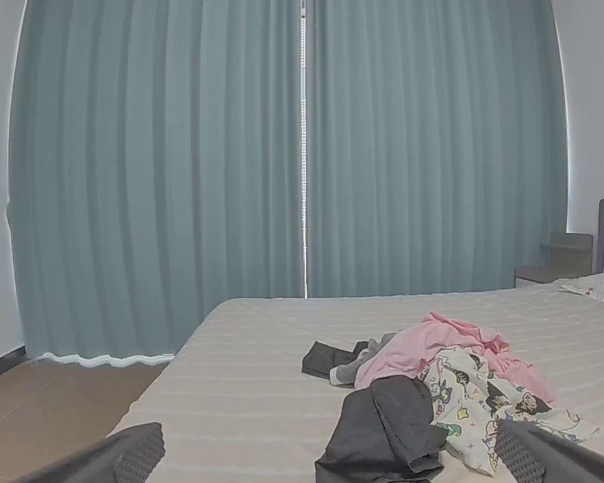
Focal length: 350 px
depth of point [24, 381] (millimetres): 1506
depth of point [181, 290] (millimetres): 1796
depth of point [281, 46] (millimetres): 1713
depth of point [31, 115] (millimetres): 1680
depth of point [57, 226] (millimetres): 1739
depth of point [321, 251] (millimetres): 1799
